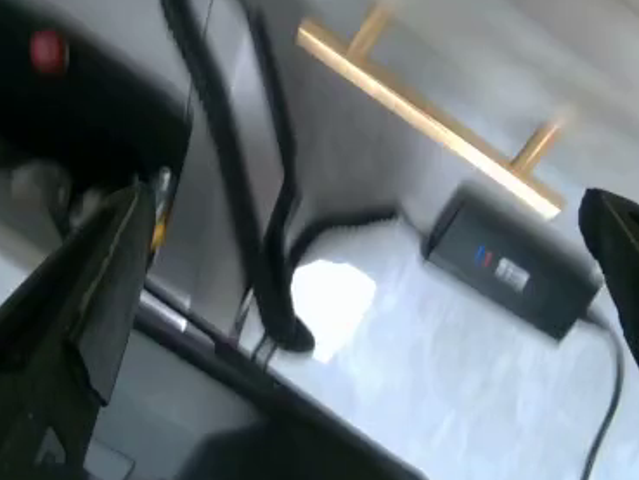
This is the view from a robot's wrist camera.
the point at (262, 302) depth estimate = 49.1 centimeters.
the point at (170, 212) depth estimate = 47.1 centimeters.
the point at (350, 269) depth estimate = 70.9 centimeters.
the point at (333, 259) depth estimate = 70.9 centimeters.
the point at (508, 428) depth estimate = 75.3 centimeters.
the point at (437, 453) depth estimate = 77.6 centimeters.
